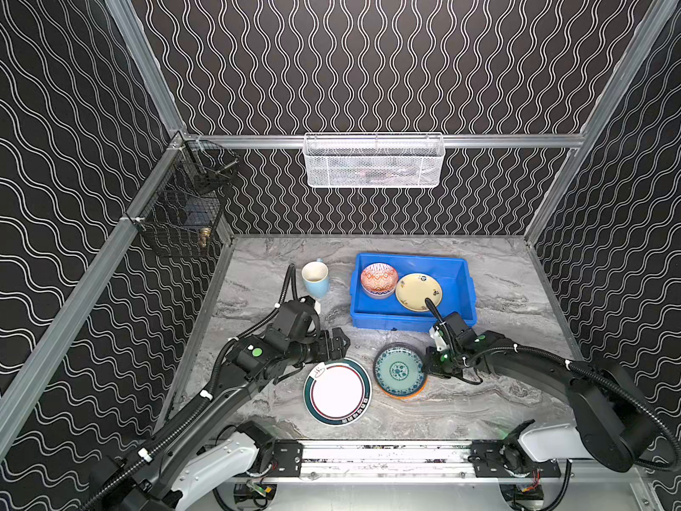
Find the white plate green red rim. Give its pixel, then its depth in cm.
(337, 390), 85.0 cm
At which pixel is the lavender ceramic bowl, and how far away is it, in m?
(373, 295), 0.978 m
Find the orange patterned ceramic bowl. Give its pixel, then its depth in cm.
(377, 278), 104.6 cm
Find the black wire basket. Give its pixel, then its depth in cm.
(186, 208), 92.5 cm
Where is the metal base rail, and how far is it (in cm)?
(310, 461), 76.9 cm
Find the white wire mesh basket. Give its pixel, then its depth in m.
(371, 155), 0.605 m
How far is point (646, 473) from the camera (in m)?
0.744
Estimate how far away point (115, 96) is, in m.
0.703
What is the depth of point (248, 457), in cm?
62.1
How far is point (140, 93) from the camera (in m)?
0.802
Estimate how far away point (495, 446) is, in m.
0.772
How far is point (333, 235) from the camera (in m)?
1.255
